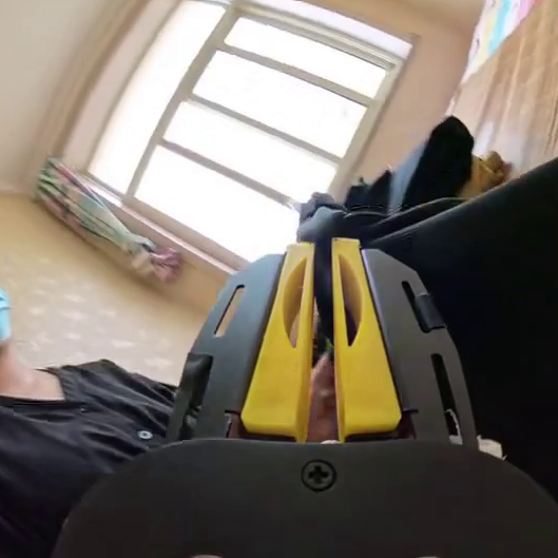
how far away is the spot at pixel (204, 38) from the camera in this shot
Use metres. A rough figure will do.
1.6 m
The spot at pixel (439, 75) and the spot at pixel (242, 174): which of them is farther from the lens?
the spot at pixel (242, 174)
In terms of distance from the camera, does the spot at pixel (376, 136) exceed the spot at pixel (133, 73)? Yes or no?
no
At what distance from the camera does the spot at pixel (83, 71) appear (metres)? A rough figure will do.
1.5 m
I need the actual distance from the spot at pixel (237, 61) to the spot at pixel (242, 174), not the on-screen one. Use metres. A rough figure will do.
0.8 m
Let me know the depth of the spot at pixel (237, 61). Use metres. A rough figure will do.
1.6 m
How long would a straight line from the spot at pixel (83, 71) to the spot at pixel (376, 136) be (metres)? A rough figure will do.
2.1 m
